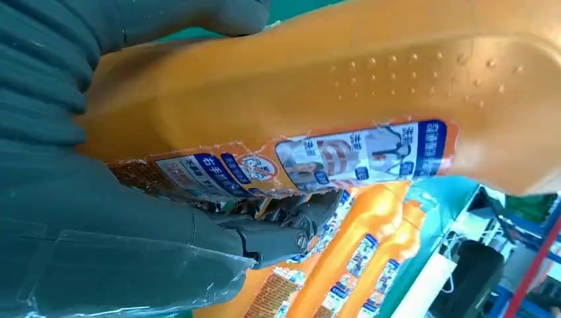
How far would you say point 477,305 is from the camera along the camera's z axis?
32.94 inches

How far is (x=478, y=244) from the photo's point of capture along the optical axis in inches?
34.79

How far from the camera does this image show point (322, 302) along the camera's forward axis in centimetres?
33.6

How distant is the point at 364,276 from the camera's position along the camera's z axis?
41.1cm

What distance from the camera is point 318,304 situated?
13.19 inches

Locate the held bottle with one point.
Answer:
(370, 86)

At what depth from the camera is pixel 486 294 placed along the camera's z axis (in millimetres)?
839

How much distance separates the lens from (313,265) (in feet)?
0.984
